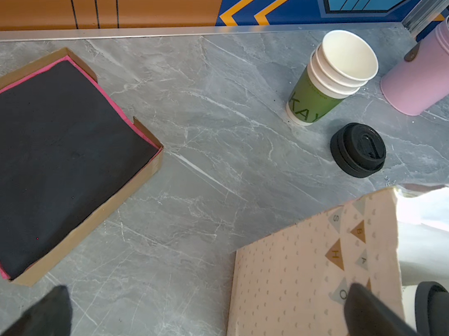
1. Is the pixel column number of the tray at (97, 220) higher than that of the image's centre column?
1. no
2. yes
1
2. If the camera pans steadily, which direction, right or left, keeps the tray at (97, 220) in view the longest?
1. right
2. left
2
